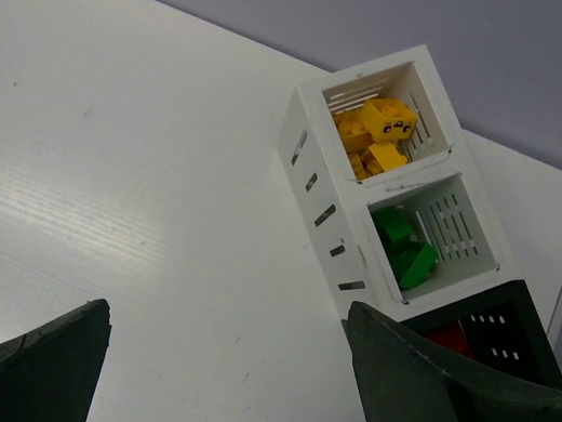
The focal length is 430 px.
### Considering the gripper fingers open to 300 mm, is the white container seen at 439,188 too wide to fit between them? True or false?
false

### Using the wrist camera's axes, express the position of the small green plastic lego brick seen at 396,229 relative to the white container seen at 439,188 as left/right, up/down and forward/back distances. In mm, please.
left by 23 mm / down by 31 mm / forward by 32 mm

